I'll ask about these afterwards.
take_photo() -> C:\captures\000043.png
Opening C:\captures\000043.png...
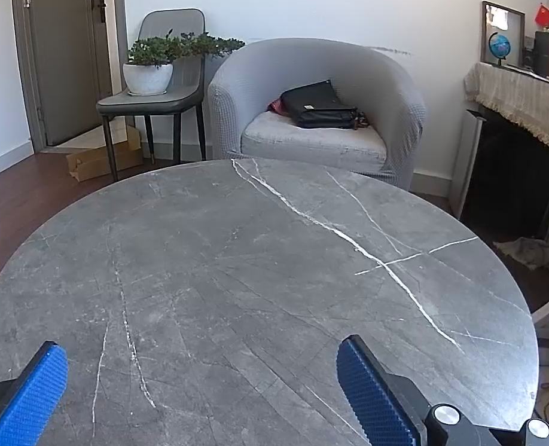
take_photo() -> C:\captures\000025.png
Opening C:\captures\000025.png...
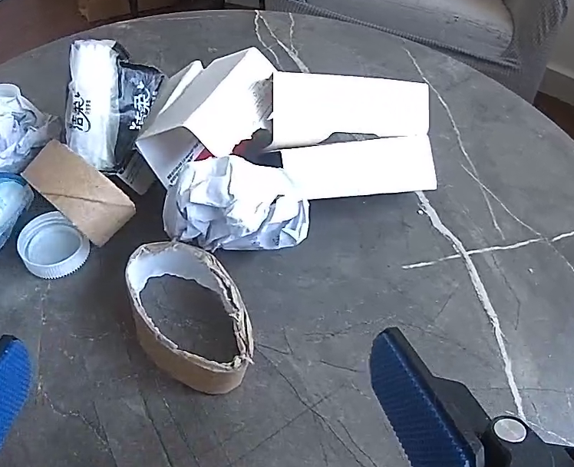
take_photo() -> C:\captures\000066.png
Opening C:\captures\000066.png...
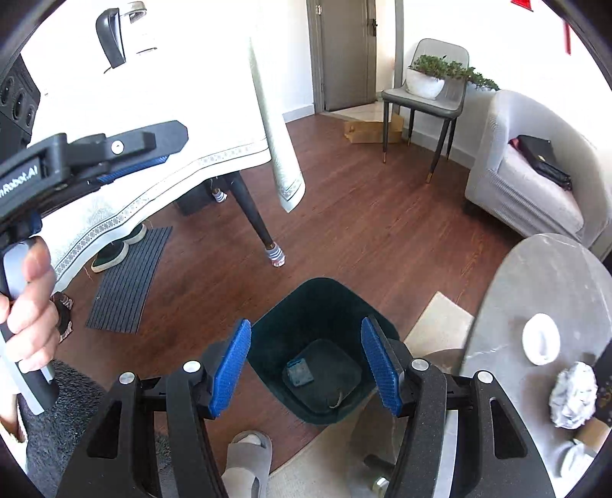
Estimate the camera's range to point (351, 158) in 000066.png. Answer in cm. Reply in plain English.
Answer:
Somewhere near 130.1 cm.
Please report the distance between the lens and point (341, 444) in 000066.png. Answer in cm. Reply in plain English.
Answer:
Its depth is about 44.9 cm.
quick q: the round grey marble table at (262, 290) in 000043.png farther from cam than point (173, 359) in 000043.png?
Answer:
Yes.
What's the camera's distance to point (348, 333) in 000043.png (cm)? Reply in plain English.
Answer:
Maybe 24.3 cm.
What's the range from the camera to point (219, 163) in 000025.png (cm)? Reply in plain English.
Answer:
Point (219, 163) in 000025.png sits about 17.0 cm away.
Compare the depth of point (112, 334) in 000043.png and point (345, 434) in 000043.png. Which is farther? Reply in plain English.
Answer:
Point (112, 334) in 000043.png, I'd say.
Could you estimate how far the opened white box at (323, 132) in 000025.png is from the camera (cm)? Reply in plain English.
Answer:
I'd say 20.0 cm.
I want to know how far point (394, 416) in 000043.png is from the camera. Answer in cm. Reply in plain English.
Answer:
I'd estimate 7.6 cm.
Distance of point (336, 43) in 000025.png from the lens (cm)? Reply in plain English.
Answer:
Looks like 34.6 cm.
